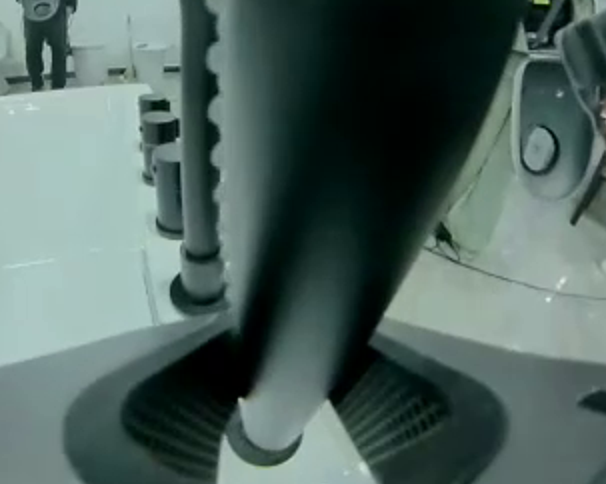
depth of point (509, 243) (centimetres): 136.8
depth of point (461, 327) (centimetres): 98.9
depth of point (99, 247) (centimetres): 74.8
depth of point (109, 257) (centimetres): 75.0
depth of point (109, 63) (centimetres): 260.0
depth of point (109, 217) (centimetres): 73.8
